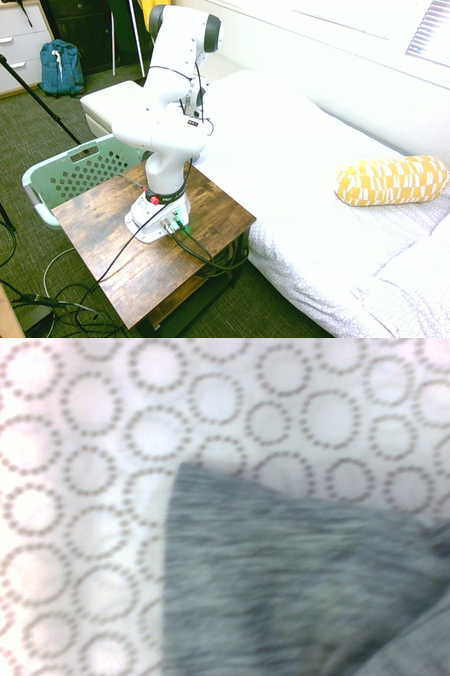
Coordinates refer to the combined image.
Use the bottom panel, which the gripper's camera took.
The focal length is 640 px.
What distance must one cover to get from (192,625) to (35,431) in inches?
2.69

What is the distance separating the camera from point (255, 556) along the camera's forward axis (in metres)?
0.180

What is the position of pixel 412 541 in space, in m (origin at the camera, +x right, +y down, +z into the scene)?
(0.053, 0.010, 0.181)

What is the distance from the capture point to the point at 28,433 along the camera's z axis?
17.9 cm

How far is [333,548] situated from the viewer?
0.594 feet

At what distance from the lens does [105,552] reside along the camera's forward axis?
0.604ft

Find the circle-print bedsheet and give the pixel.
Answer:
(83, 420)

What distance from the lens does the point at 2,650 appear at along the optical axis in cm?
18.6

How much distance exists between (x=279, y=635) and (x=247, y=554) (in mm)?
25

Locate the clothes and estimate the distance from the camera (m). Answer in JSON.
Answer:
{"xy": [348, 644], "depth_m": 0.178}

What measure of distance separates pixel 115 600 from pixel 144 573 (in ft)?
0.037

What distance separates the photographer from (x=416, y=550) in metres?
0.180

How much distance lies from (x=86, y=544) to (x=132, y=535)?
0.50 inches

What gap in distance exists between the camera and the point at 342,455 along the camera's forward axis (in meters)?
0.187

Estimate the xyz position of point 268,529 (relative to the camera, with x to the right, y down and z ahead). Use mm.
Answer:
(12, 6, 181)

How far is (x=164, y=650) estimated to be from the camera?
18.2cm
